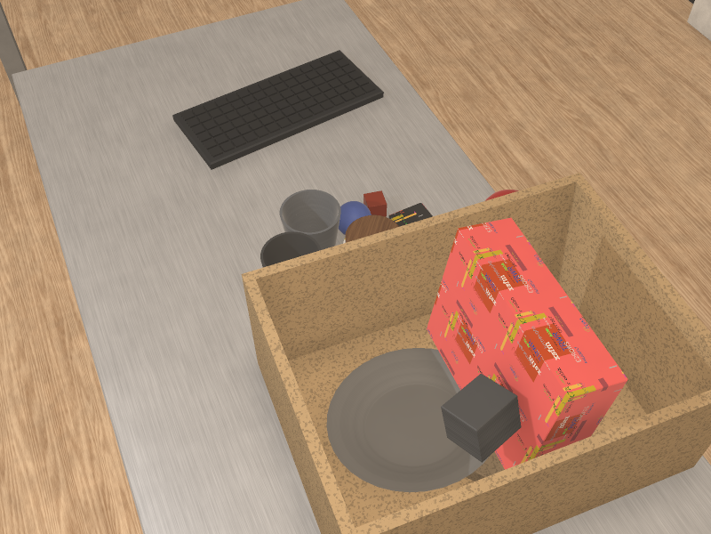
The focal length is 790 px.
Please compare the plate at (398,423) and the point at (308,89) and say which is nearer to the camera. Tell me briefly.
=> It looks like the plate at (398,423) is nearer.
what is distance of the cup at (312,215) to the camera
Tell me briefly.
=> 102.8 cm or so.
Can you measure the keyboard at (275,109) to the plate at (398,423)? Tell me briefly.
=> 56.2 cm
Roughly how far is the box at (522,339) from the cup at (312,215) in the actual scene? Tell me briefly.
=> I get 39.7 cm.
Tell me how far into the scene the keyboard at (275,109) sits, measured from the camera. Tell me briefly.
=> Roughly 121.0 cm.
